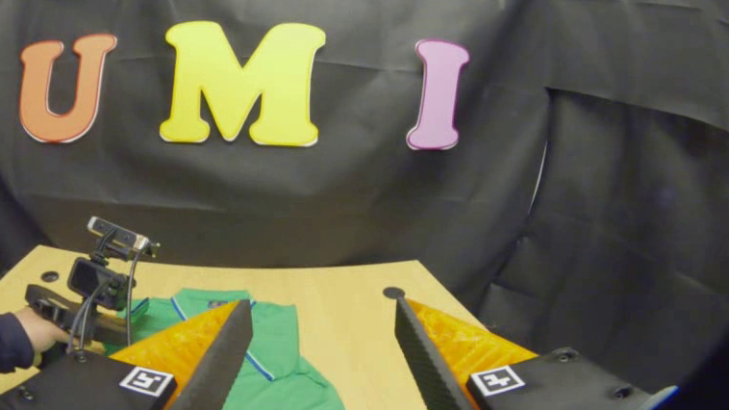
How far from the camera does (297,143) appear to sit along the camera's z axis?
0.65 metres

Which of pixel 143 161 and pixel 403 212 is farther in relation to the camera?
pixel 403 212

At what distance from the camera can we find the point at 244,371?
15.76 inches

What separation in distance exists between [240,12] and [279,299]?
73.8 cm

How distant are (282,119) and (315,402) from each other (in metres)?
0.61

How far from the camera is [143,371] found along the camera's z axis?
63 millimetres

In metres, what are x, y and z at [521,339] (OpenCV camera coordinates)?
(0.572, 0.550, 0.899)

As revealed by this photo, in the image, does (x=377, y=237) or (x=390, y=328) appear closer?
(x=390, y=328)

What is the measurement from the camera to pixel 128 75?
0.48m

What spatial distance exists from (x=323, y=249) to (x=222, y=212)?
0.913 ft

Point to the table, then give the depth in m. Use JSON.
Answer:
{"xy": [359, 337], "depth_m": 0.552}

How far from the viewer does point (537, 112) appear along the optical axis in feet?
2.66

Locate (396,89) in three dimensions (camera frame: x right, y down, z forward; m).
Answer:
(0.082, -0.305, 0.677)

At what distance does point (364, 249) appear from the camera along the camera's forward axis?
82.8 centimetres

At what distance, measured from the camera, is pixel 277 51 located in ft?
1.90

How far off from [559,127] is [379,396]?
91.0 cm

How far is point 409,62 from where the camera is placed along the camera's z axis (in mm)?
671

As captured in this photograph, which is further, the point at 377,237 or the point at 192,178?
the point at 377,237
